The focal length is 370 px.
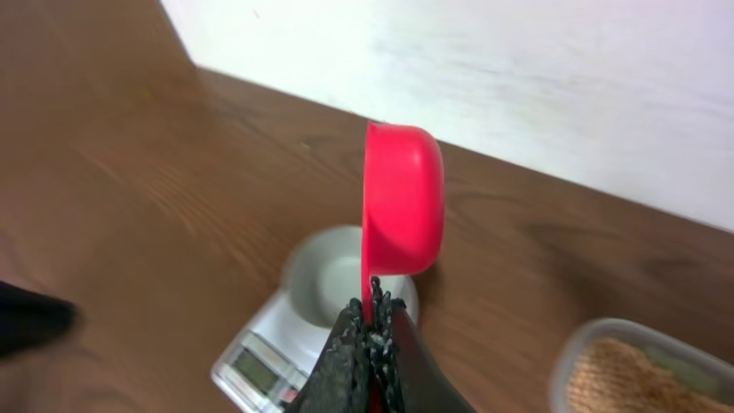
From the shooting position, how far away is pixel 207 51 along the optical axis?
2.881 ft

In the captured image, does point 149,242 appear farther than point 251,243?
Yes

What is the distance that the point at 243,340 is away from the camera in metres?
0.417

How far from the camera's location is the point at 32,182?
73.4 centimetres

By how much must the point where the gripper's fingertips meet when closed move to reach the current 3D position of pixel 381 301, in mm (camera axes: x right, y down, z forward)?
(5, -10, 0)

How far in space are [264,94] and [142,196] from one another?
32.5 centimetres

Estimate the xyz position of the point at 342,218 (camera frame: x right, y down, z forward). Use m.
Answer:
(-0.030, 0.020, 0.539)

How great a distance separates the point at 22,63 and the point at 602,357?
3.383 feet

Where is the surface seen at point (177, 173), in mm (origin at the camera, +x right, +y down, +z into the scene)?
(-339, -56, 675)

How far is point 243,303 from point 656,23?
537 millimetres

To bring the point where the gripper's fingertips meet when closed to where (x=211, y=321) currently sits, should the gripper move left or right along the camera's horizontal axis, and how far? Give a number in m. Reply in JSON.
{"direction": "left", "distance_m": 0.189}

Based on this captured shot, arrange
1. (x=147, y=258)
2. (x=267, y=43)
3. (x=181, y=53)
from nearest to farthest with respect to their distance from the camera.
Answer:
(x=147, y=258)
(x=267, y=43)
(x=181, y=53)

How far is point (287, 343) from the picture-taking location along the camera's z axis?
1.324 ft

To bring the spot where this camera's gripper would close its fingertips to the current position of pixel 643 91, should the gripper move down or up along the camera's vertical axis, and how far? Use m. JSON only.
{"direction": "up", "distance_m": 0.155}

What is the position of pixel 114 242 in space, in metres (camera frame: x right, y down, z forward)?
(-0.393, 0.060, 0.582)

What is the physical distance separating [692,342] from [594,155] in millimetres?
228

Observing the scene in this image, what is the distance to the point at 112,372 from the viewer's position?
439 millimetres

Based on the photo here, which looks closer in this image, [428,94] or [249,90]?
[428,94]

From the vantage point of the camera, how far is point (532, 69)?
445 millimetres

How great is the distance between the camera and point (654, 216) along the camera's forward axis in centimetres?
46.0

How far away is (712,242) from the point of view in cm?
42.6

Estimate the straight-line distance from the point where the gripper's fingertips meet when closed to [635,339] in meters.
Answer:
0.330

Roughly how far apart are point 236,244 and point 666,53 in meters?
0.552

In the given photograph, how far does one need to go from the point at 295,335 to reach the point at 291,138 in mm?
390

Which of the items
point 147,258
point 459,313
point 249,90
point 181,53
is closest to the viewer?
point 459,313

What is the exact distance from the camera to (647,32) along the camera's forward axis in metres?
0.357

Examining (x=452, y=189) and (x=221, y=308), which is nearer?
(x=221, y=308)
